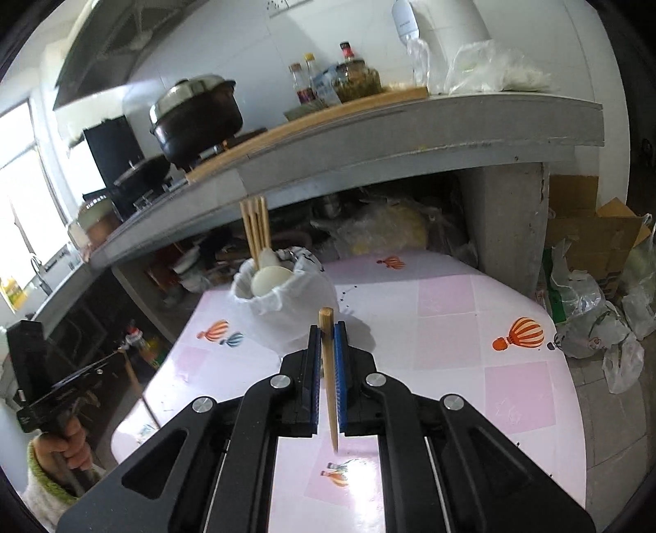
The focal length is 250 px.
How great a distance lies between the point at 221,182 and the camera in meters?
0.40

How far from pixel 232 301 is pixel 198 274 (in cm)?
67.7

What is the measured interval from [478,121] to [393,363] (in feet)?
1.14

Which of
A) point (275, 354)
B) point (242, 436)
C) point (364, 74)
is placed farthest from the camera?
point (364, 74)

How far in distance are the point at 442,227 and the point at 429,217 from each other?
0.132 ft

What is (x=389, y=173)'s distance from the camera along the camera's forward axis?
1.173 ft

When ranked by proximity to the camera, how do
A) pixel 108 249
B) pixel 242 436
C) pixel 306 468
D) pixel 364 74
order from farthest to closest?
pixel 108 249
pixel 364 74
pixel 306 468
pixel 242 436

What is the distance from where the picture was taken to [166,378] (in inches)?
17.78

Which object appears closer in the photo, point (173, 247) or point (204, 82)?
point (204, 82)

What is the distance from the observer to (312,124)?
31.2cm

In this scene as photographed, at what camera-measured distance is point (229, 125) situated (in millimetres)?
594

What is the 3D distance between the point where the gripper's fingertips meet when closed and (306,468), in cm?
23.9

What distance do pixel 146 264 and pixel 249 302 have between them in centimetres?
107.5

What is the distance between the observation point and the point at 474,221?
0.45 m

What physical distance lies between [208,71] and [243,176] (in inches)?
32.74

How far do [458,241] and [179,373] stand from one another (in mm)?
718

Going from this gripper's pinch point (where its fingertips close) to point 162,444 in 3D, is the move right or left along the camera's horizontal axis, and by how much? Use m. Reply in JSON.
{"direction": "left", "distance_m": 0.045}

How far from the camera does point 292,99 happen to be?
750 mm

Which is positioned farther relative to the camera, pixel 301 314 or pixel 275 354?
pixel 275 354

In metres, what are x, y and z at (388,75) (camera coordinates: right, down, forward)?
(0.208, -0.638, 0.619)

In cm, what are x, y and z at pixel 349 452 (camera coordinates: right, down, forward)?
(3.0, 21.9, 24.7)

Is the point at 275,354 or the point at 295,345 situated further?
the point at 275,354

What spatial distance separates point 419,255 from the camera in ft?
1.62

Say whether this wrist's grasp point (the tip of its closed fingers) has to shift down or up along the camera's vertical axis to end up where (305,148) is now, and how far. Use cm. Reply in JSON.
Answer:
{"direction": "up", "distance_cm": 20.9}

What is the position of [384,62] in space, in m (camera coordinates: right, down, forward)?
(0.194, -0.678, 0.592)

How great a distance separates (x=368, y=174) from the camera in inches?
14.38

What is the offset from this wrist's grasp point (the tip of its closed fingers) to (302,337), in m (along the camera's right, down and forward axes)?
(-0.028, 0.043, 0.166)
